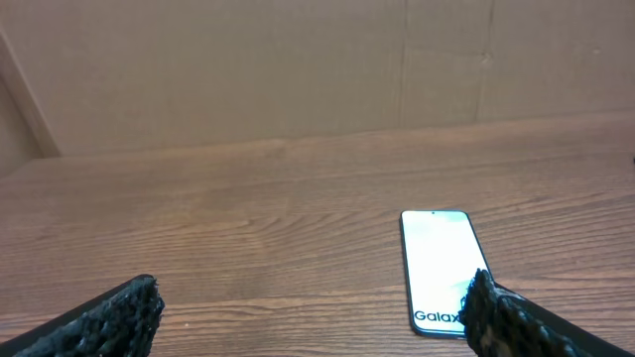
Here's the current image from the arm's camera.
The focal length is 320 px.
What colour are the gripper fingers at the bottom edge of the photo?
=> The gripper fingers are black.
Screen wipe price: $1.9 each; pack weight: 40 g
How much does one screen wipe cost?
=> One screen wipe costs $1.9.
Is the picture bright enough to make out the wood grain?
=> Yes, the lighting is good enough to see the wood grain clearly.
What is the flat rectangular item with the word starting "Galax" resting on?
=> On the wooden surface
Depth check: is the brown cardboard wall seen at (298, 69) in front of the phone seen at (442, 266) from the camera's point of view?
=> no
